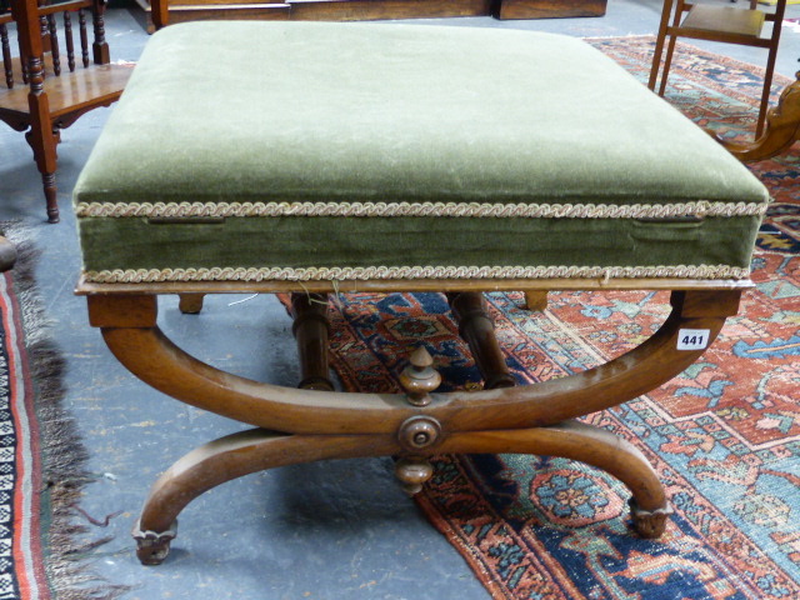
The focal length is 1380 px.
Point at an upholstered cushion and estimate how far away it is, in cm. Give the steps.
Location: (400, 161)
Edge pixels: (95, 146), (765, 191)
Apparent span = sqrt((765 - 95)^2 + (191 - 146)^2) = 672 px
Real span ≈ 59.0 cm
Distance from the camera = focal length * real span / apparent span = 1380 * 59.0 / 672 = 121.2 cm
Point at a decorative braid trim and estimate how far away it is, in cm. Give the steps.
Location: (420, 210)
Edge pixels: (75, 210), (765, 210)
Apparent span = 765 - 75 = 690 px
Real span ≈ 59.4 cm
Distance from the camera = focal length * real span / apparent span = 1380 * 59.4 / 690 = 118.8 cm
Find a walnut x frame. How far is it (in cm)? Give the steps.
Location: (408, 410)
Edge pixels: (143, 380), (713, 340)
Apparent span = sqrt((713 - 143)^2 + (380 - 340)^2) = 571 px
Real span ≈ 55.1 cm
Distance from the camera = focal length * real span / apparent span = 1380 * 55.1 / 571 = 133.2 cm
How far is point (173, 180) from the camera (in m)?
1.160
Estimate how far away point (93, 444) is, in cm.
150.9
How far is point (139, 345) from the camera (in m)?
1.247
